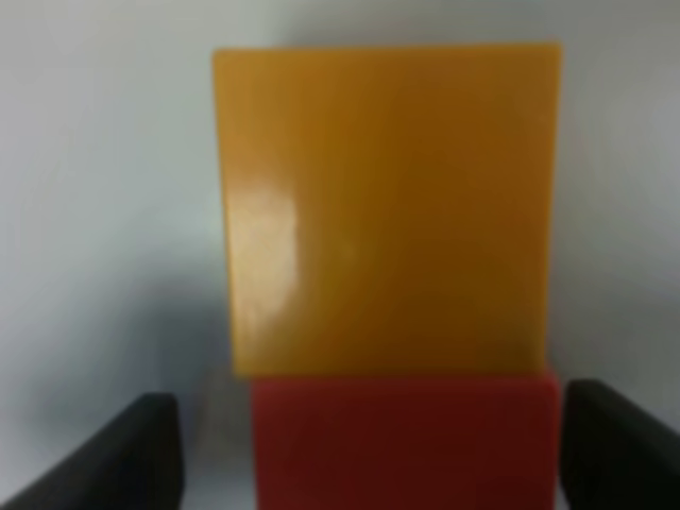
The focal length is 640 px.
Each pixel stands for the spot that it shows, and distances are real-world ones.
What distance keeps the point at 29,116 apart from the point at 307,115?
61mm

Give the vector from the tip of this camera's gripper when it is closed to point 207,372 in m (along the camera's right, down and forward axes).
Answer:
(-0.030, -0.009, 0.004)

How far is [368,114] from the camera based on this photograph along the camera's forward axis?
88 mm

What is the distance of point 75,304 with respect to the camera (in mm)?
124

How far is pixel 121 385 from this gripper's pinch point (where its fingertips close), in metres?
0.05

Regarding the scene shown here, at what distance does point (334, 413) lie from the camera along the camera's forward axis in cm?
9.8

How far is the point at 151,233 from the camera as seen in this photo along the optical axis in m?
0.12

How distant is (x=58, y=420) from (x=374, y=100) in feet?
0.29

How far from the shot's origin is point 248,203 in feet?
0.30

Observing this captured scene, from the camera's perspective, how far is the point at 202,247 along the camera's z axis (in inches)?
4.74

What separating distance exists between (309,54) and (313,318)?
0.04 metres

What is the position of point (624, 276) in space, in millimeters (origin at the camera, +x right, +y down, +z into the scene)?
(50, 3, 112)

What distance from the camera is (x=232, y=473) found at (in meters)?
0.13

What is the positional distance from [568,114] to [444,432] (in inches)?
2.26

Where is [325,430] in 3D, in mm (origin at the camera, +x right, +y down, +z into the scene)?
(-2, 26, 98)

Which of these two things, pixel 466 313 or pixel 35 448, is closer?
pixel 466 313

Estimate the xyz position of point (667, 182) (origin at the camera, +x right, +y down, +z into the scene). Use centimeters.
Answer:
(5.6, -1.3, 11.0)

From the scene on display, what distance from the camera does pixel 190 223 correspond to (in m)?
0.12

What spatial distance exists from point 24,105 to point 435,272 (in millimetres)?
82

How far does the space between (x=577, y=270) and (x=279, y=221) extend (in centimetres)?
5.5

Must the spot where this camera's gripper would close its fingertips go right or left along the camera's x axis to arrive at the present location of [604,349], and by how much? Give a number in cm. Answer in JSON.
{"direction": "right", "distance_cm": 4.3}

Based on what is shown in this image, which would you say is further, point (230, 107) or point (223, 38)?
point (223, 38)

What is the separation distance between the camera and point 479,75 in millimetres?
87

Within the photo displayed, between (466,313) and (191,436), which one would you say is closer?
(466,313)
